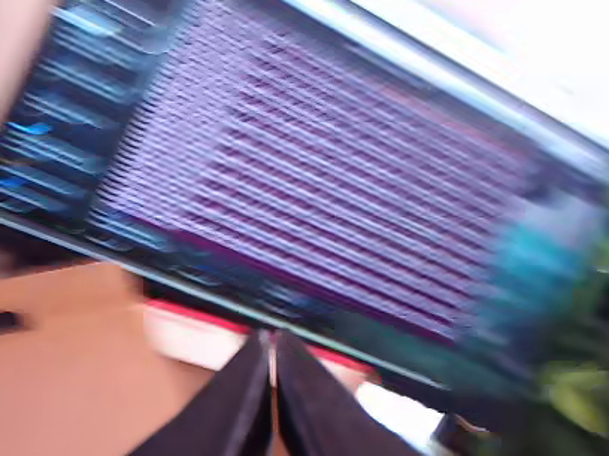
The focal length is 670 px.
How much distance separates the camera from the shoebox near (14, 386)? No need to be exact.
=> roughly 41 cm
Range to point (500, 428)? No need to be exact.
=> roughly 70 cm
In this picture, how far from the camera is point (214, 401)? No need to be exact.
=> roughly 10 cm
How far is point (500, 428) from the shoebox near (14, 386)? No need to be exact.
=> roughly 49 cm
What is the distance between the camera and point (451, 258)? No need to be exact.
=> roughly 63 cm
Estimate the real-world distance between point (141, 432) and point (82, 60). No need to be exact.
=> roughly 28 cm
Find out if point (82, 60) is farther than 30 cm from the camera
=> yes
